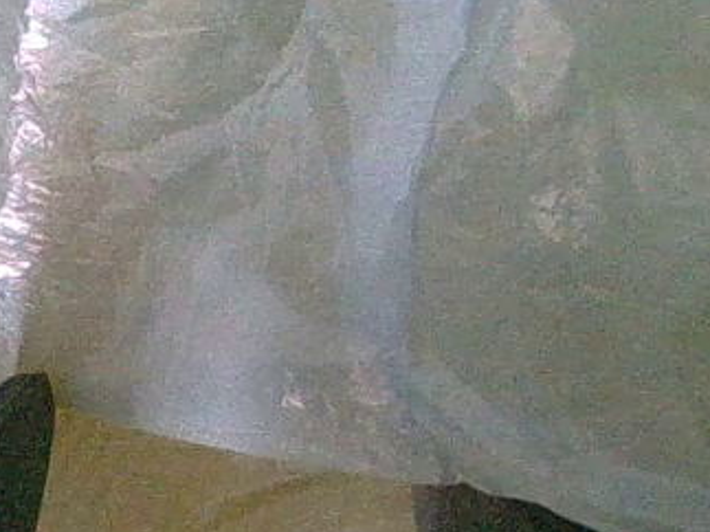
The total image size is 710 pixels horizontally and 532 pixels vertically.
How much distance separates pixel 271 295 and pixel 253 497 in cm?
3.4

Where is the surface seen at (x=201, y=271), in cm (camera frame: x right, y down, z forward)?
(-2.5, 0.1, 13.9)

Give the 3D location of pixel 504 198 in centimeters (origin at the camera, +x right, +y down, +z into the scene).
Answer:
(2.2, -1.0, 13.1)

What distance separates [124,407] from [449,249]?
0.199ft

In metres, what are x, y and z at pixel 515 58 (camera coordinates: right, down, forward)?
(0.023, -0.030, 0.129)

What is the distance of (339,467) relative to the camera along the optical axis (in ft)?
0.45

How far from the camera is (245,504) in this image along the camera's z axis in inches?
5.51

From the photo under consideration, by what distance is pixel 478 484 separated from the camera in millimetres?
110

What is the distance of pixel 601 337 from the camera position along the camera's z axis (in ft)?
0.44

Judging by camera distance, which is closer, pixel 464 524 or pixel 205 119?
pixel 464 524

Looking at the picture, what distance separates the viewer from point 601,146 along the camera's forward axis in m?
0.13

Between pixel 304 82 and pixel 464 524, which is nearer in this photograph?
pixel 464 524

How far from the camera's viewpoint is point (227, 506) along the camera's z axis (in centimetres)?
14.0

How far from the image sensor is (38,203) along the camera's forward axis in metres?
0.14

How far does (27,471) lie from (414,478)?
6.0 centimetres

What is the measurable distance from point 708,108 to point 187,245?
0.08m

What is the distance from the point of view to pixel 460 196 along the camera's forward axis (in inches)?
5.20

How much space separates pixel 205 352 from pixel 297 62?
1.91 inches

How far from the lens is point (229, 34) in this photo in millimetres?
132

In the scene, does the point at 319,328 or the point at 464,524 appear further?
the point at 319,328
